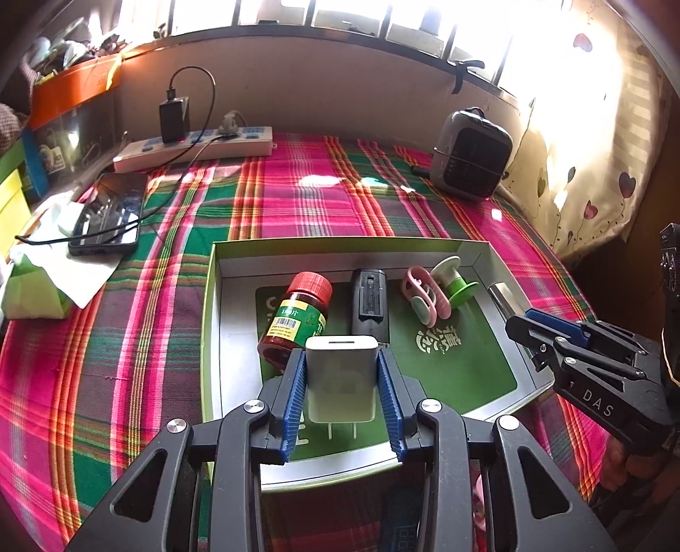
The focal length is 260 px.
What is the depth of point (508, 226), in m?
0.349
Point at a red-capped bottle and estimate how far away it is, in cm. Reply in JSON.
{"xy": [296, 316], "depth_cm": 13.9}
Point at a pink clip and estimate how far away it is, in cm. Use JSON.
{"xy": [423, 295], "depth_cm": 18.4}
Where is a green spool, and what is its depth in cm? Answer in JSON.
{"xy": [454, 280], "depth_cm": 19.1}
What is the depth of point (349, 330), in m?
0.161
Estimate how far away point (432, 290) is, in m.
0.194
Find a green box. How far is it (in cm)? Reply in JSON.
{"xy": [340, 245], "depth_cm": 18.5}
